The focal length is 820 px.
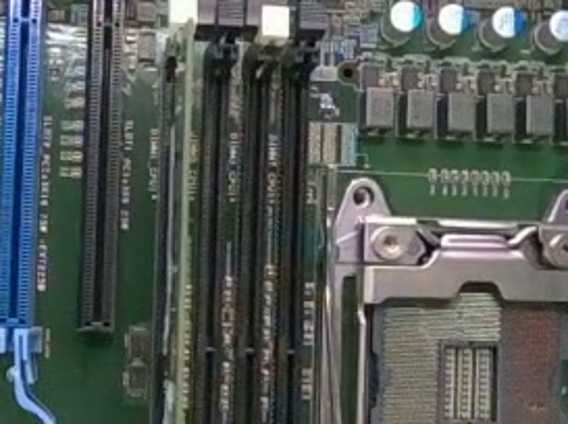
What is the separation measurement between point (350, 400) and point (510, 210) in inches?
2.57

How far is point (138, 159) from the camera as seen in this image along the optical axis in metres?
0.21

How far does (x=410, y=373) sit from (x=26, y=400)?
97mm

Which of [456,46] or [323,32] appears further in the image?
[456,46]

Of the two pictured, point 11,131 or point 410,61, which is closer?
point 11,131

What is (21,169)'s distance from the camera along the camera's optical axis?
0.639 ft

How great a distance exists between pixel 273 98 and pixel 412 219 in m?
0.05

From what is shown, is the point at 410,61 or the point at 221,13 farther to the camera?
the point at 410,61

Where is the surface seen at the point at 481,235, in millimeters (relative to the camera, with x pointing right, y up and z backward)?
(49, -7, -220)

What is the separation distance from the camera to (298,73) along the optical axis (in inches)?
8.46

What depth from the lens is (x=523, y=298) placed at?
217 millimetres

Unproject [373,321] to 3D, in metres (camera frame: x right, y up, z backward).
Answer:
(0.022, -0.028, -0.213)

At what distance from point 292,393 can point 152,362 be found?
0.04 metres

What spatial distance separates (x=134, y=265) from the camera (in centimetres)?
20.5

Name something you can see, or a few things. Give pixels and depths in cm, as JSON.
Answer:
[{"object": "empty processor socket", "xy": [469, 387], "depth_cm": 21.7}, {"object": "ram", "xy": [188, 296], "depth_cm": 20.6}]

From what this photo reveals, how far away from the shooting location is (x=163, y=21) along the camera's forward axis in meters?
0.21

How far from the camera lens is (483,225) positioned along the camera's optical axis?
0.729ft

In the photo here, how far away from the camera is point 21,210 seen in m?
0.19
